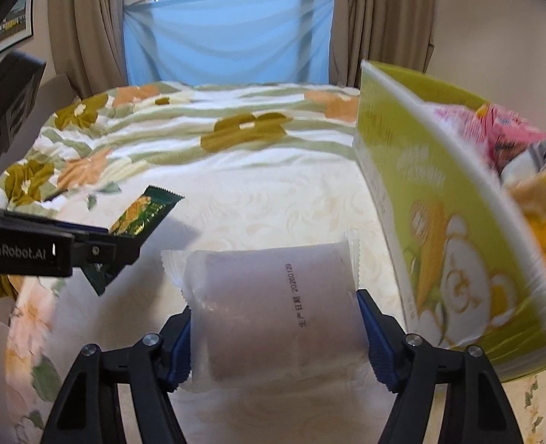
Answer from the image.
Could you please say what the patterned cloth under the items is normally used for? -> Covering and protecting a table
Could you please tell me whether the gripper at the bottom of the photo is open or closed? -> The gripper is open, with its two fingers spread apart.
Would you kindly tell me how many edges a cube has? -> Twelve edges
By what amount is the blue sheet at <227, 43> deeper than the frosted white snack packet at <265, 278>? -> Around 949 mm.
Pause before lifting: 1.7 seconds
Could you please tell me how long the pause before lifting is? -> The pause before lifting is 1.7 seconds.
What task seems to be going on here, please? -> Handling packets beside a box
